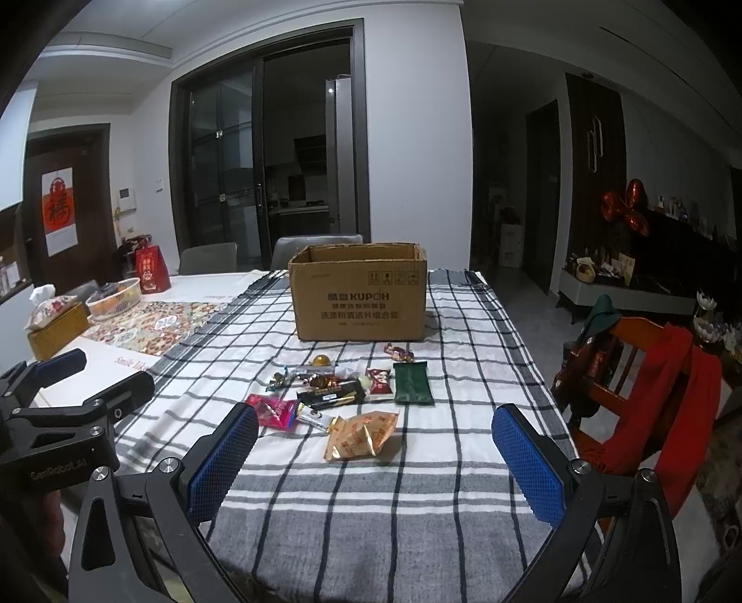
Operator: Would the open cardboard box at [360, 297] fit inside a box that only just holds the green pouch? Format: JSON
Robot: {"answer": "no"}
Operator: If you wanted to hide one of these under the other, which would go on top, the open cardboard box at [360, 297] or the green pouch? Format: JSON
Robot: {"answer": "the open cardboard box"}
